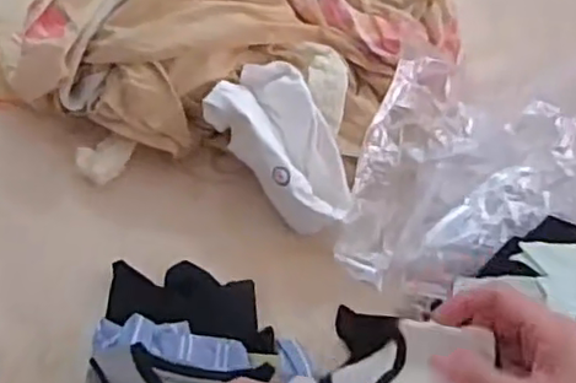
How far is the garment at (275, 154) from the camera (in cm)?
109.8
